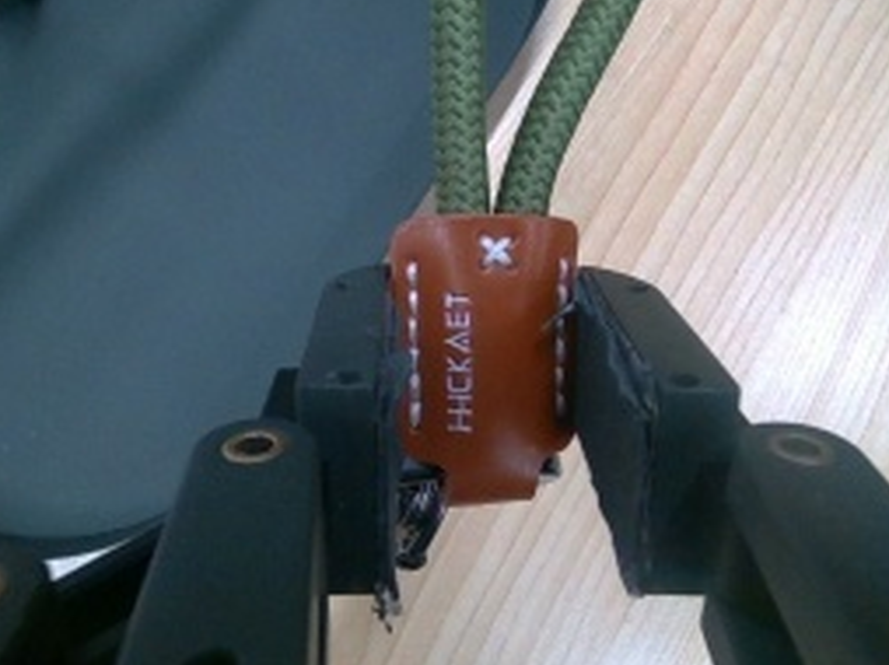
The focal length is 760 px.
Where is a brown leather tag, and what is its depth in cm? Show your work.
Location: (481, 264)
Edge pixels: (484, 215), (484, 502)
Span in pixels = 502 − 215 = 287 px
Actual span ≈ 3.9 cm
Depth = focal length × actual span / span in pixels = 760 × 3.9 / 287 = 10.3 cm
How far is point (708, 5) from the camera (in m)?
0.27
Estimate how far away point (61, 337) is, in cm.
23.4
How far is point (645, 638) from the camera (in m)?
0.25
